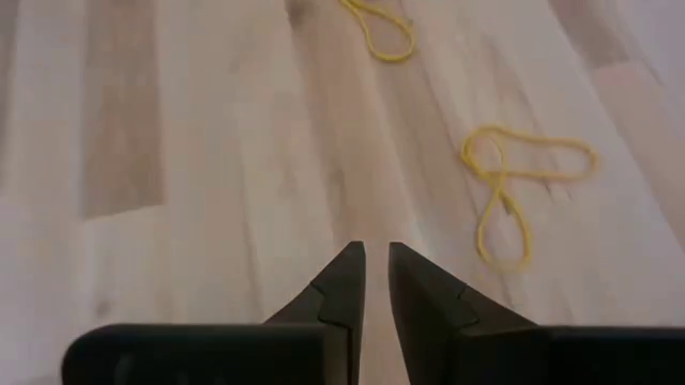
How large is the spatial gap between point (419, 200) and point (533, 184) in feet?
0.214

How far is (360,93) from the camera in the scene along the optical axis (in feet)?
0.701

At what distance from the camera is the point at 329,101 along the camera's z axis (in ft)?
0.694

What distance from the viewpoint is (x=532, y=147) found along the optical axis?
0.201 m

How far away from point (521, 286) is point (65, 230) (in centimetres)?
24.2

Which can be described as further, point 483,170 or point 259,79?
point 259,79

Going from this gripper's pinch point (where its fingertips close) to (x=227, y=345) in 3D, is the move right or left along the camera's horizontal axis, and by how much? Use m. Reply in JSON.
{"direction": "left", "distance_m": 0.023}

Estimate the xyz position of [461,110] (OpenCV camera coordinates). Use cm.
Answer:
(7.1, -5.1, 20.9)

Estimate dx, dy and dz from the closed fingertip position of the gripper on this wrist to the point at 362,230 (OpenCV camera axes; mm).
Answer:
(-1, 0, 76)

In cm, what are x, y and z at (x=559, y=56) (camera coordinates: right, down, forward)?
(13.8, -8.9, 22.2)

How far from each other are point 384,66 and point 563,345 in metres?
0.208

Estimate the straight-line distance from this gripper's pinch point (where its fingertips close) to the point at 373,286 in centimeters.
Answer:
7.3

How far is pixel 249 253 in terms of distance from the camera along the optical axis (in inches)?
7.15

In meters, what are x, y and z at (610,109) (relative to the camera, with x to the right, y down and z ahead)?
(0.161, -0.052, 0.209)

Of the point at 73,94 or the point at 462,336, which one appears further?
the point at 73,94

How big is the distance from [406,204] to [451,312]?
0.422ft

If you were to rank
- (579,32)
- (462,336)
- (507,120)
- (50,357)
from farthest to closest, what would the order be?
(579,32) > (507,120) > (50,357) > (462,336)

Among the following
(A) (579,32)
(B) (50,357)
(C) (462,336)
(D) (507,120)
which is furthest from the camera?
(A) (579,32)

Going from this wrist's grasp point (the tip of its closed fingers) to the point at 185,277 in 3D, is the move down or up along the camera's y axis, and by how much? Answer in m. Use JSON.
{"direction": "down", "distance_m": 0.024}

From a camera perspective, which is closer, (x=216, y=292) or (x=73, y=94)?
(x=216, y=292)

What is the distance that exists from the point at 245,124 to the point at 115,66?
3.85 inches

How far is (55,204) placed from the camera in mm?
191

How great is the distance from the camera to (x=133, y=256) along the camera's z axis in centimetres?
18.2

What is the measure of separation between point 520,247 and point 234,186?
15.7cm

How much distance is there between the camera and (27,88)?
21.6 centimetres

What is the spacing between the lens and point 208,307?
0.173 meters

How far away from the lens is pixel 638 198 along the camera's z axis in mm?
190
